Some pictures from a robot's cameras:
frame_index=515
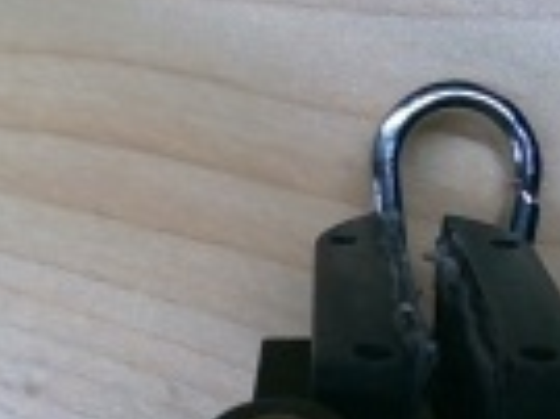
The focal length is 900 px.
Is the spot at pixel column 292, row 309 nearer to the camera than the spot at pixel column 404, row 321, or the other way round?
The spot at pixel column 404, row 321
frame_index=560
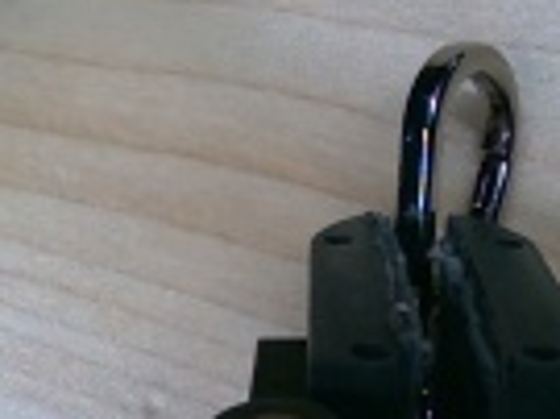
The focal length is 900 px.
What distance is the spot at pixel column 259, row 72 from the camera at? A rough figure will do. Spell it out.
Twelve centimetres
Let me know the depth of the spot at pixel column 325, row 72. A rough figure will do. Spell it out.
Twelve centimetres
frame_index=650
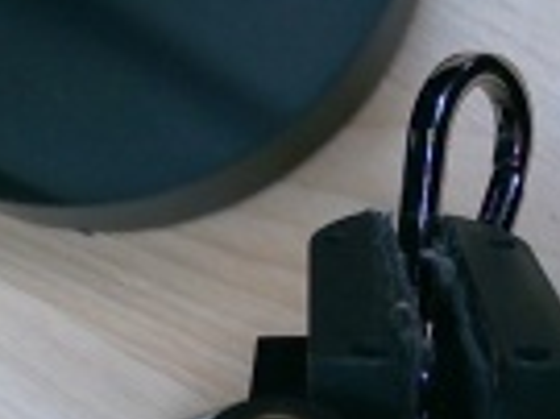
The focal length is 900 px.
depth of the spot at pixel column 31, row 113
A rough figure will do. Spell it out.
Twenty-three centimetres
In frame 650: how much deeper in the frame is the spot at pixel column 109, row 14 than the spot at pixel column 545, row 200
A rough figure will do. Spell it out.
Three centimetres
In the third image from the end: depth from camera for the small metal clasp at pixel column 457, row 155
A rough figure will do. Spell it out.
Twelve centimetres
